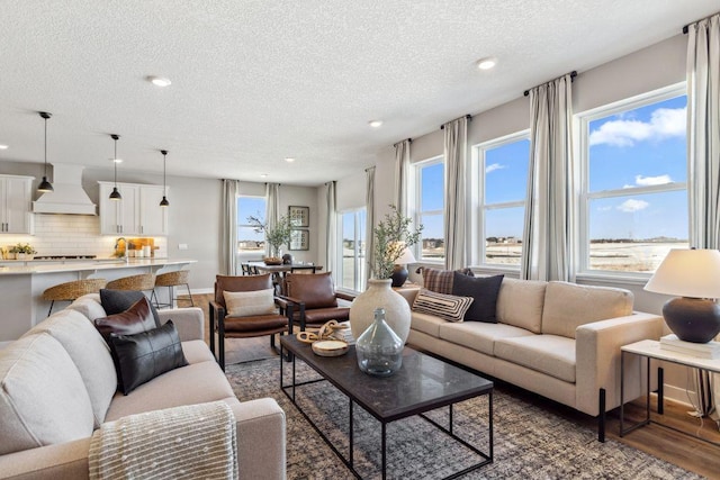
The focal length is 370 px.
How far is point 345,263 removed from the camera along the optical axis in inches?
364

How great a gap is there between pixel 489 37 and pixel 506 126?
1641mm

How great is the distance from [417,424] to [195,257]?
7737mm

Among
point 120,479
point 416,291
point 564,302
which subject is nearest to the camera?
point 120,479

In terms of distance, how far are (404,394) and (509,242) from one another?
3.19 metres

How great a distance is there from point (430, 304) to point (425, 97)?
88.1 inches

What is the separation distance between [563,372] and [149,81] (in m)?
4.30

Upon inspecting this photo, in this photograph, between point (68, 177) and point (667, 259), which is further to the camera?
point (68, 177)

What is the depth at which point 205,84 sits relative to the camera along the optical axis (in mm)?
3688

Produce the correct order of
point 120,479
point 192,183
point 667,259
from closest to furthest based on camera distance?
point 120,479 < point 667,259 < point 192,183

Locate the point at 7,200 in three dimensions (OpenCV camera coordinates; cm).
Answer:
(-648, -72, 688)

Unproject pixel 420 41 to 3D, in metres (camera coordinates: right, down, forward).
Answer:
(0.47, -1.55, 2.92)

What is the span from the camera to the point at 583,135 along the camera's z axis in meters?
3.69

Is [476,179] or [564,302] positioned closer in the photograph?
[564,302]

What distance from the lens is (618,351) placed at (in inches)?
96.1

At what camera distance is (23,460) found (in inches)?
38.1

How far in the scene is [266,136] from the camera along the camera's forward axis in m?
5.51

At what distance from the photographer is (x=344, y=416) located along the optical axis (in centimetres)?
261

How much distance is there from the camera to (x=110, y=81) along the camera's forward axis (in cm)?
361

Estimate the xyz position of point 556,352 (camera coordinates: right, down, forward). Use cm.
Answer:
(137, 78, 261)

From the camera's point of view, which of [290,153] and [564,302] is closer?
[564,302]

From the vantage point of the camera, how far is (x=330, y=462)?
6.79ft

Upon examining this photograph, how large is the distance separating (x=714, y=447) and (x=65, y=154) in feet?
29.1
